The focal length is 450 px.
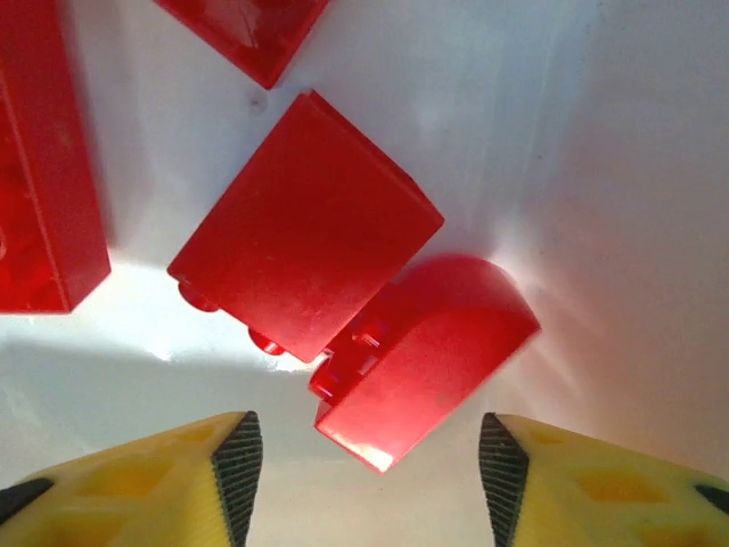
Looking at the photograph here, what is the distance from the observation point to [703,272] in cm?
12.2

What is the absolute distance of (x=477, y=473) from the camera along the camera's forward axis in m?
0.15

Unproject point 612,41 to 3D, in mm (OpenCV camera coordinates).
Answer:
(55, -52, 98)

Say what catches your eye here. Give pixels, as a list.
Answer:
- rounded red lego (427,359)
- flat red brick (308,256)

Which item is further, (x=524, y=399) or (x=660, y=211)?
(x=524, y=399)

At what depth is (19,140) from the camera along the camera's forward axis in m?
0.08

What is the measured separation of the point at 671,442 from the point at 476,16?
0.15 m

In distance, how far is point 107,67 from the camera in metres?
0.09

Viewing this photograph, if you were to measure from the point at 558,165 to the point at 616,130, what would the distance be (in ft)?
0.05

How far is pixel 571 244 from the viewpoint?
0.381ft

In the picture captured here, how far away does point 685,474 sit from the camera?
0.210 ft

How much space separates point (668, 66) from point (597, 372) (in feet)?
0.28

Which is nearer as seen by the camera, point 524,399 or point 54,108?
point 54,108

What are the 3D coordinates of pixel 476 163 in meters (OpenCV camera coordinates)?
(0.026, -0.026, 0.104)

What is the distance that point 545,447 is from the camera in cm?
7.3

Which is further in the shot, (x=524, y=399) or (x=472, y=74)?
(x=524, y=399)

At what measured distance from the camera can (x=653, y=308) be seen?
0.410ft

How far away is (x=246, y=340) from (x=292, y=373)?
1.6cm
